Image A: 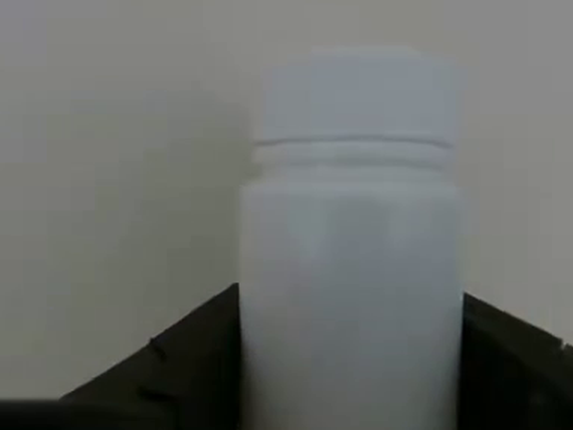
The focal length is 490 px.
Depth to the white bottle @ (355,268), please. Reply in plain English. Approximately 0.074 m.
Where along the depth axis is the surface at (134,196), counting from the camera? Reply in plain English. The depth is 0.125 m.
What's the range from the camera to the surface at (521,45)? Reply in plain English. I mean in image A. Depth: 0.153 m.
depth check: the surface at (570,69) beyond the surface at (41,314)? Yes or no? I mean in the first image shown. yes
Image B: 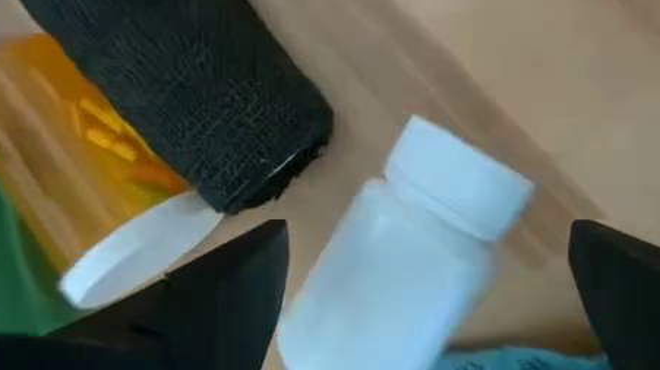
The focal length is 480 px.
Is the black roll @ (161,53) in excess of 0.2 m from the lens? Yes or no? no
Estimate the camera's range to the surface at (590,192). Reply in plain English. The depth is 0.127 m.
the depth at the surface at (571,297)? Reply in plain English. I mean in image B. Roughly 0.133 m.
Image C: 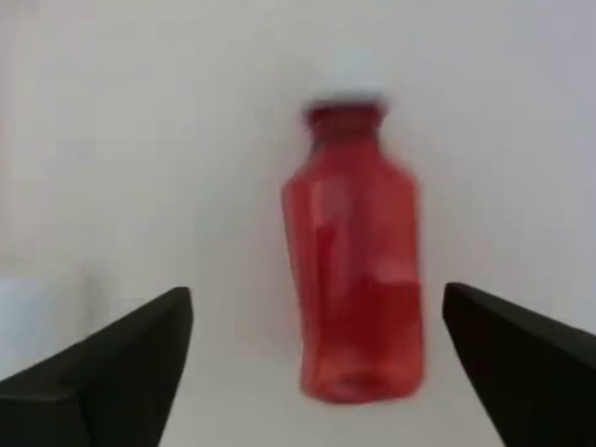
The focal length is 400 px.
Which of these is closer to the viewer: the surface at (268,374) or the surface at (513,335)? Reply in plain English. That would be the surface at (513,335).
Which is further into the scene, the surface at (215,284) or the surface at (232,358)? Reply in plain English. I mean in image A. The surface at (215,284), it's more distant.
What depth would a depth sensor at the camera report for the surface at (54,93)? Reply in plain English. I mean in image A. Somewhere near 0.117 m.
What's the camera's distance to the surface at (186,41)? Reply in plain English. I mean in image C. Looks like 0.170 m.
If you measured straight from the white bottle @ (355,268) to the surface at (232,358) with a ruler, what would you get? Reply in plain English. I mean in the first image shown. roughly 0.028 m
